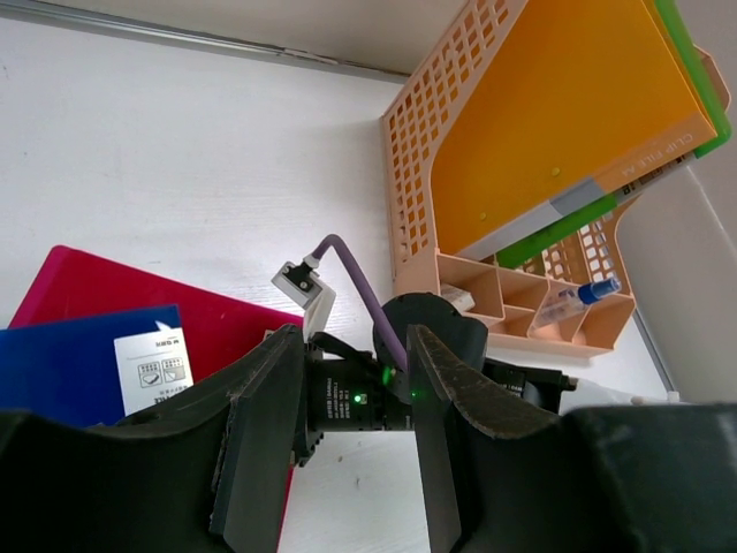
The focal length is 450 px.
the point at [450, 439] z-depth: 6.9 cm
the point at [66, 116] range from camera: 41.1 cm
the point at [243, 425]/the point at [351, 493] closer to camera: the point at [243, 425]
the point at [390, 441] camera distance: 44.5 cm
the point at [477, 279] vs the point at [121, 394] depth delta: 15.2 cm
